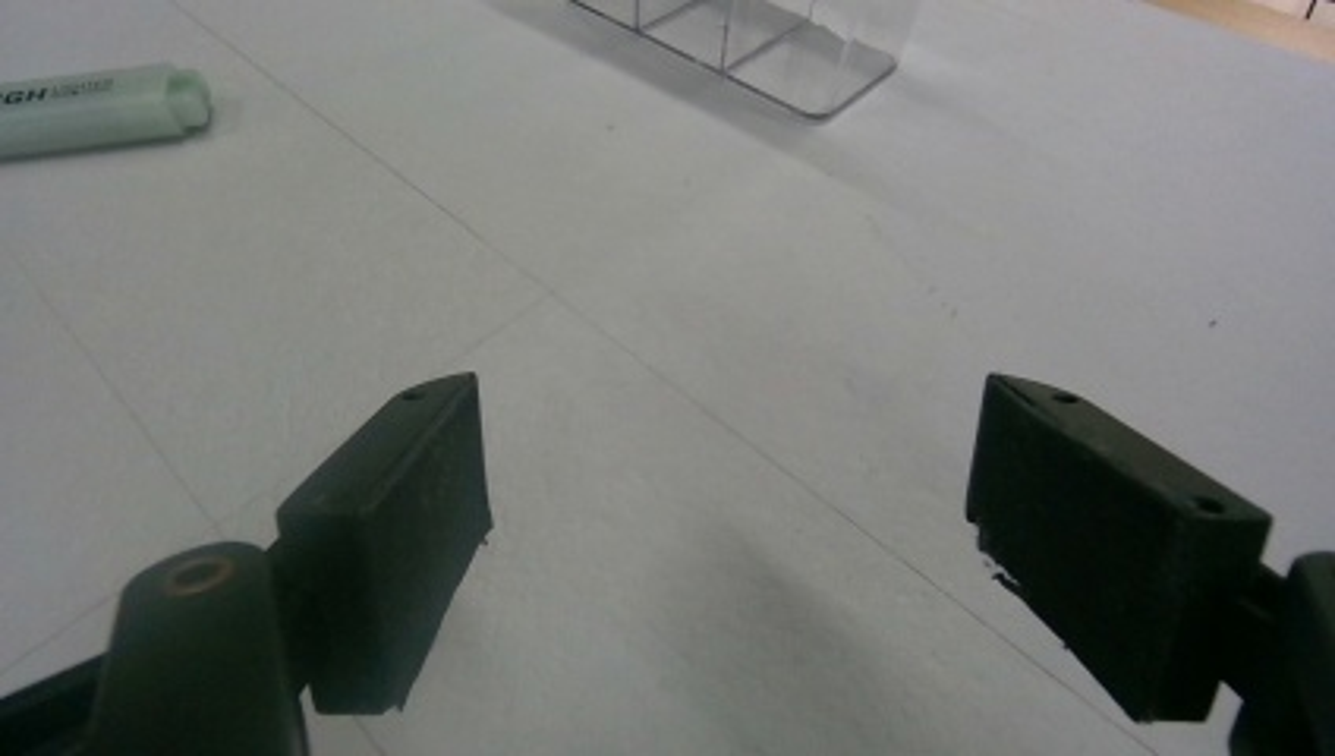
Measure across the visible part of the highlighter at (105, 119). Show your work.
Actual size ≈ 2.1 cm
Edges: (100, 74), (108, 146)
Apparent size = √((108 - 100)² + (146 - 74)²) = 72 px
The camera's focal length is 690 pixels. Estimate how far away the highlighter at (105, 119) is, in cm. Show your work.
Distance = focal length × actual size / apparent size = 690 × 2.1 / 72 = 20.1 cm
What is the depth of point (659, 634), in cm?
13.4
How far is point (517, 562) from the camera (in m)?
0.14
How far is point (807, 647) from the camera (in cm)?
13.4
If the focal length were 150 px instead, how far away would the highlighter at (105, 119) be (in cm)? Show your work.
Distance = focal length × actual size / apparent size = 150 × 2.1 / 72 = 4.4 cm
